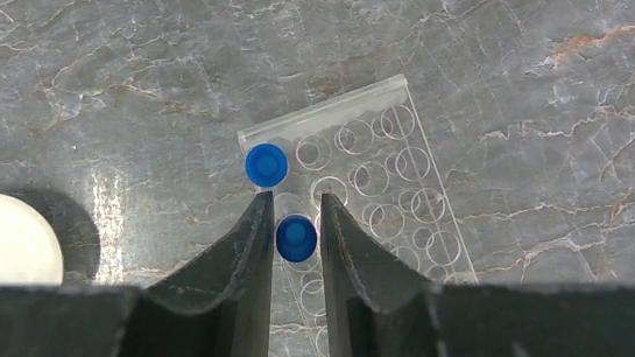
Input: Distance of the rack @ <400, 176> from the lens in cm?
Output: Around 22.5 centimetres.
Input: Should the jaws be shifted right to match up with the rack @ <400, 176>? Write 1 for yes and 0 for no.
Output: 1
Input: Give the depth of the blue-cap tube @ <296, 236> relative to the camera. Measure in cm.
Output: The depth is 13.0 centimetres.
